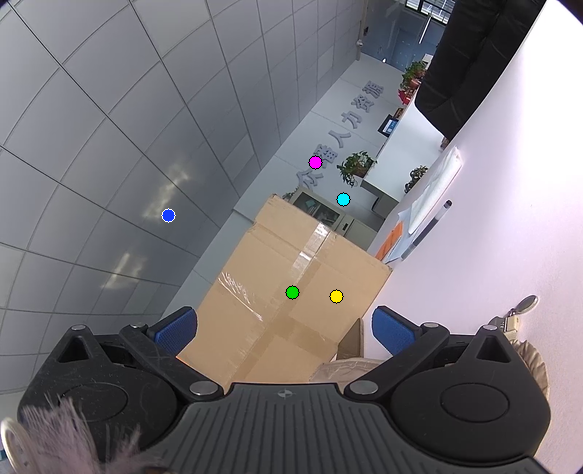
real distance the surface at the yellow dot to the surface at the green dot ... 0.3 ft.
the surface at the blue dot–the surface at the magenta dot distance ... 8.8 ft.
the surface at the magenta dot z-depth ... 14.9 ft.
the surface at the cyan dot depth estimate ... 14.3 ft.
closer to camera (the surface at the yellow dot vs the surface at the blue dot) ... The surface at the yellow dot.
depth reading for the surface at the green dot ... 1.7 ft.
